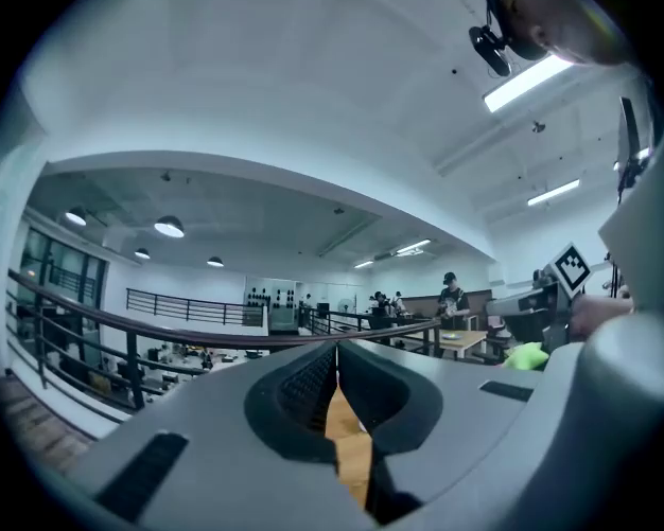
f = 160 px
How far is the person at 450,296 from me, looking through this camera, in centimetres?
around 217.6 centimetres
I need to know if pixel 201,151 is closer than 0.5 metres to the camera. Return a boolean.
false
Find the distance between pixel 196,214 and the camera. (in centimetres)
around 348.9 centimetres
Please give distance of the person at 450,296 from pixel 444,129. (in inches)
around 104.6 inches
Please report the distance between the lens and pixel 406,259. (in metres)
around 5.662 metres
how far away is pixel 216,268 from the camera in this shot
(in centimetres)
around 513.7 centimetres
